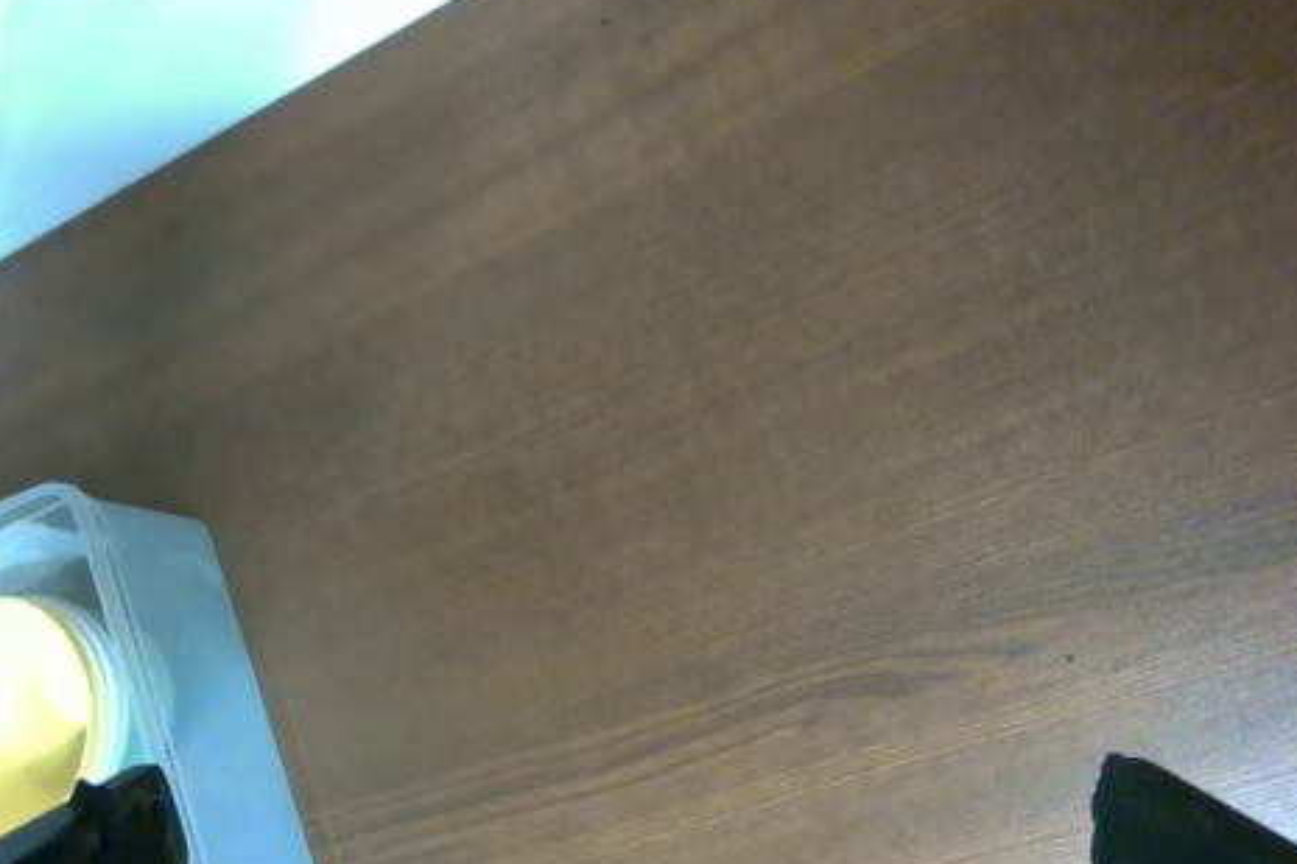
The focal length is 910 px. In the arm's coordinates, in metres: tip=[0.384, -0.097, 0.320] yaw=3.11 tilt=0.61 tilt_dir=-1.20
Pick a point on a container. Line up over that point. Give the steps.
Container: at (110, 557)
Going straight down, the gripper lands at: (805, 649)
Gap right in the picture ~ -0.302 m
Gap up in the picture ~ 0.037 m
Picture right, in the arm's axes = (cos(yaw), sin(yaw)) = (cos(3.11), sin(3.11)) = (-1.000, 0.032)
Picture up, in the arm's axes = (-sin(yaw), cos(yaw)) = (-0.032, -1.000)
Move = gap right * picture right + gap up * picture up = -0.302 * (-1.000, 0.032) + 0.037 * (-0.032, -1.000) = (0.301, -0.047) m
Target = tip + move = (0.384, -0.097) + (0.301, -0.047) = (0.685, -0.144) m
Distance to move = sqrt(0.301**2 + (-0.047)**2) = 0.305 m
Lined up before the move (within 0.02 m)? 0.305 >= 0.02, so no
